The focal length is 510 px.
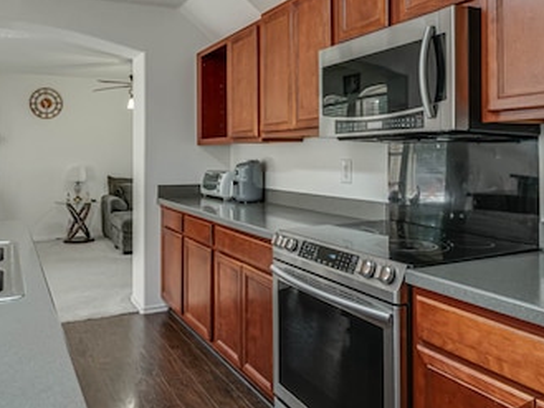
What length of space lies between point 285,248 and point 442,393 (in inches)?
32.2

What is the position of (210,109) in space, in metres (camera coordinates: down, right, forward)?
(-0.75, -0.49, 3.96)

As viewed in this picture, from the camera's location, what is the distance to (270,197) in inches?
142

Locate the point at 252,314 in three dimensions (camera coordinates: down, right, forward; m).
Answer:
(0.55, -0.11, 2.62)

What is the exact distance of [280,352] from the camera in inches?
90.0

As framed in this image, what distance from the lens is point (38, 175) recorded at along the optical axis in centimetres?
701

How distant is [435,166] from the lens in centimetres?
226

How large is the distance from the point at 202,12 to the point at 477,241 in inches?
108

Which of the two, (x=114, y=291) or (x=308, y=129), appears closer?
(x=308, y=129)

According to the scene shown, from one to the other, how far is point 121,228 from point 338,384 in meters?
4.74

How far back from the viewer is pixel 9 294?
128 cm

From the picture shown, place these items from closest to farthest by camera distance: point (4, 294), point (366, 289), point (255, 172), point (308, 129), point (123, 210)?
point (4, 294)
point (366, 289)
point (308, 129)
point (255, 172)
point (123, 210)

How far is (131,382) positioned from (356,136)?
5.98 ft

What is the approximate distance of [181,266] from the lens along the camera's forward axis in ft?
11.6

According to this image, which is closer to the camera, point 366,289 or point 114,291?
point 366,289

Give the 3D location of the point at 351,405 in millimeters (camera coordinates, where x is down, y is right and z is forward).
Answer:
(690, 267, 1865)

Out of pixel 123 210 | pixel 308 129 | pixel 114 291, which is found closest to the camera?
pixel 308 129

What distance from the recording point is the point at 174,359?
3177 millimetres

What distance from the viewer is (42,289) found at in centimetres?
136

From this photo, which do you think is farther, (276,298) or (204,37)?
(204,37)

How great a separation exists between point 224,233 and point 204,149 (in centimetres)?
140

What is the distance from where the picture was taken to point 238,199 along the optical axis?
356 cm

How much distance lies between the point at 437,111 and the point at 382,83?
341 mm
